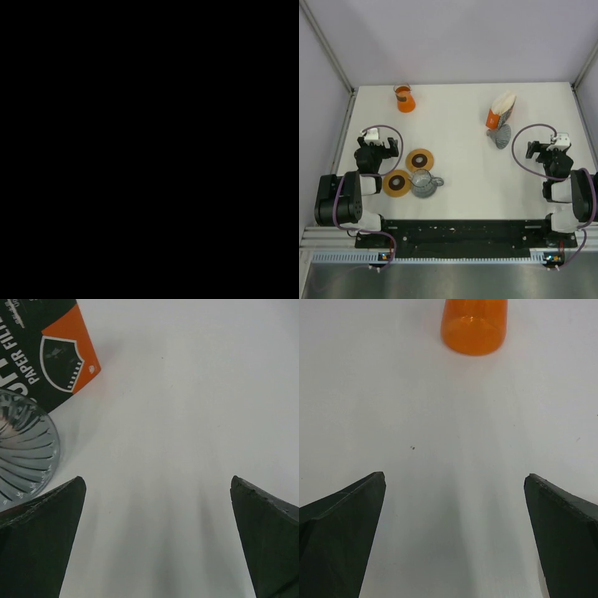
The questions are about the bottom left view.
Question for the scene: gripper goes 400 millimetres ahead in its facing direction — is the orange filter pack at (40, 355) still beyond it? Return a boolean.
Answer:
False
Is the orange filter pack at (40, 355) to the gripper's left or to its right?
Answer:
Left.
